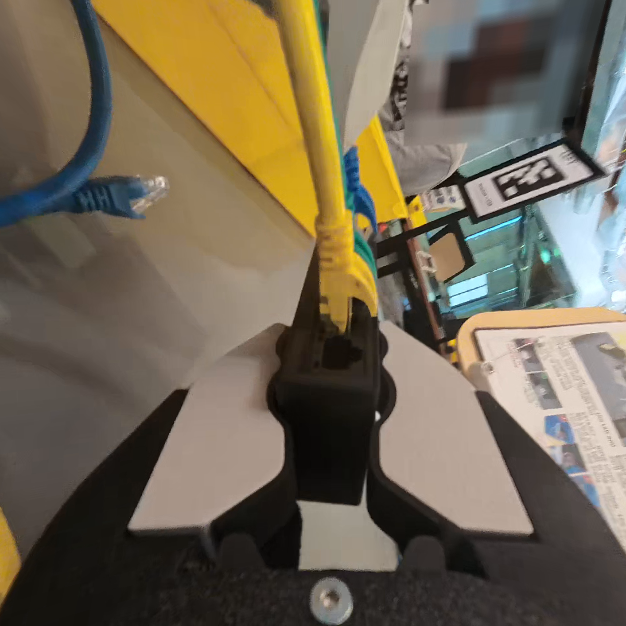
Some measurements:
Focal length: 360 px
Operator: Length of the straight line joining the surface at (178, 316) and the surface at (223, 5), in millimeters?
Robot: approx. 157 mm
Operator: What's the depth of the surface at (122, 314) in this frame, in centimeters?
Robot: approx. 15 cm
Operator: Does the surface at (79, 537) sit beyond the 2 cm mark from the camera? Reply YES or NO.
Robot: YES
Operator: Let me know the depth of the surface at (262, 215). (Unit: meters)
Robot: approx. 0.31 m
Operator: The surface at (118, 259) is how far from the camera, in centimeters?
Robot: approx. 16 cm
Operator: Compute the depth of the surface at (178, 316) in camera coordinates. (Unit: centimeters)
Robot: approx. 18 cm
